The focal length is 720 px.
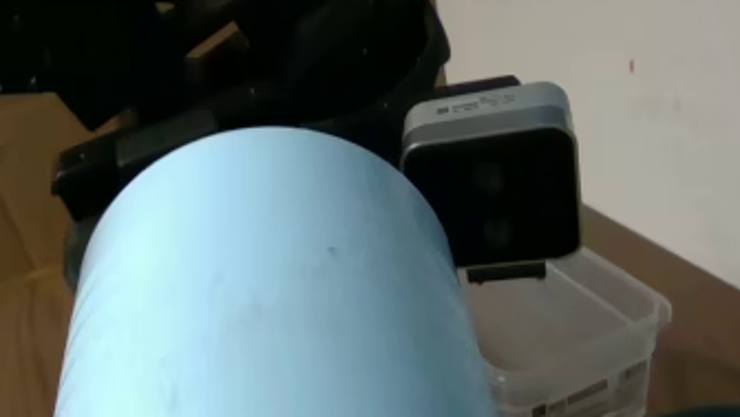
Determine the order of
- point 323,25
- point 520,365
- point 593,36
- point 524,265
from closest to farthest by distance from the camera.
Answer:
1. point 524,265
2. point 323,25
3. point 520,365
4. point 593,36

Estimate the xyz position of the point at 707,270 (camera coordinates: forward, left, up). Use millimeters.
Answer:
(675, -293, -56)

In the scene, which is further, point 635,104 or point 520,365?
point 635,104

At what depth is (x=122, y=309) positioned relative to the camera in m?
0.092

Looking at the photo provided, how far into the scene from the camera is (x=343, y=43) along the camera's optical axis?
0.800 ft

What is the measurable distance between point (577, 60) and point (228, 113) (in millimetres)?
619

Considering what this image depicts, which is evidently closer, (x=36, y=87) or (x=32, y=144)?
(x=36, y=87)

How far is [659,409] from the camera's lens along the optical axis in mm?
542

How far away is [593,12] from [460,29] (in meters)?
0.258

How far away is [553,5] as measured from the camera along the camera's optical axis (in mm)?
751

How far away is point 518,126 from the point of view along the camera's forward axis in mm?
184

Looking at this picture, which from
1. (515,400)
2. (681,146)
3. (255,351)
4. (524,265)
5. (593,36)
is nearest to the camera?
(255,351)

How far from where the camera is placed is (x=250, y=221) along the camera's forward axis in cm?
9.7

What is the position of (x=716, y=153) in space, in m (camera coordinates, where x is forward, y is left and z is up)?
(0.624, -0.274, 0.043)

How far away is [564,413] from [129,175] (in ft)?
1.292

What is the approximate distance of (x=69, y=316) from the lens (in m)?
0.791

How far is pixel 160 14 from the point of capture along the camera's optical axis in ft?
0.724

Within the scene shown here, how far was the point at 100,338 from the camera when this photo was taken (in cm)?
9.1

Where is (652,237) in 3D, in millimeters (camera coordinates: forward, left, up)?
(729, -266, -29)

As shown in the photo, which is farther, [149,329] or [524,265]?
[524,265]

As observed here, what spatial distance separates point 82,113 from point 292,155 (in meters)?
0.136

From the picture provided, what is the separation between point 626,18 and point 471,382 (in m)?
0.635

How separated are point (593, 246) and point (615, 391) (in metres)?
0.266
